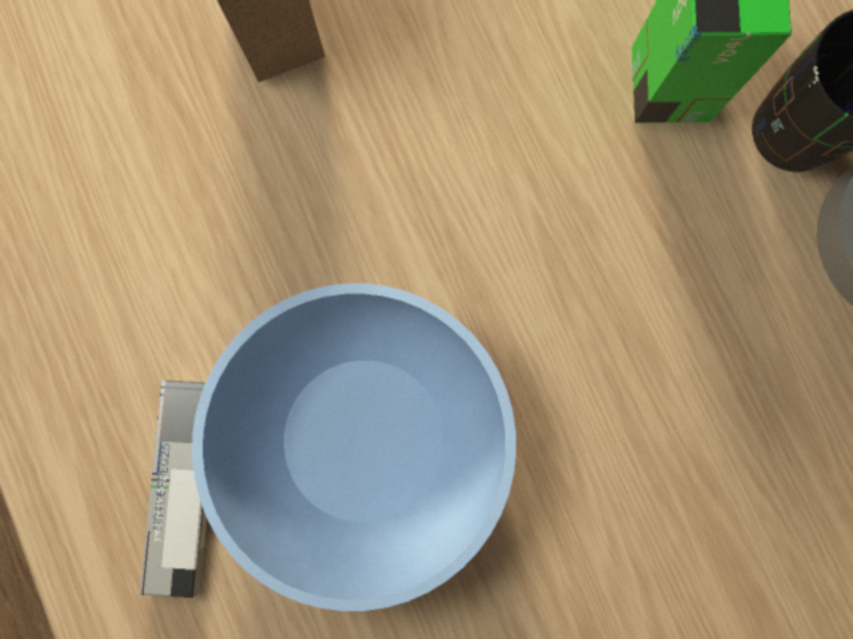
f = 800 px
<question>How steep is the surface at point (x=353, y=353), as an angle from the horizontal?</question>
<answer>47 degrees</answer>
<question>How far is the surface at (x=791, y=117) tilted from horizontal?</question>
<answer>87 degrees</answer>
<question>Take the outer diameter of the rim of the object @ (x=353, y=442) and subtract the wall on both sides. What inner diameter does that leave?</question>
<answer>13 centimetres</answer>
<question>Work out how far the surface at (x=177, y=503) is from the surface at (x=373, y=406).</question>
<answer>11 centimetres</answer>
